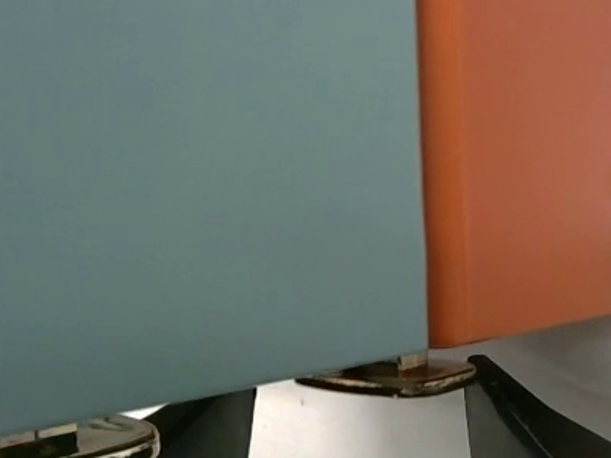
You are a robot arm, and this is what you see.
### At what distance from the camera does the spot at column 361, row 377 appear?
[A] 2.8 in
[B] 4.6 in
B

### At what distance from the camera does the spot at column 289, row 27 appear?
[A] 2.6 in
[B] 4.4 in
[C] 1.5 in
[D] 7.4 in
A

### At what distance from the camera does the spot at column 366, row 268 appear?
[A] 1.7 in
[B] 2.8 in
B

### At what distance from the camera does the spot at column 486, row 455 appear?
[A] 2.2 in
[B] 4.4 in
B

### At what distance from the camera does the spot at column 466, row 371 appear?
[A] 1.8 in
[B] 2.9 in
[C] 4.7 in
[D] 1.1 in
C

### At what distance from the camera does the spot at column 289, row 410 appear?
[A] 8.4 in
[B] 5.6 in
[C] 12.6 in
A

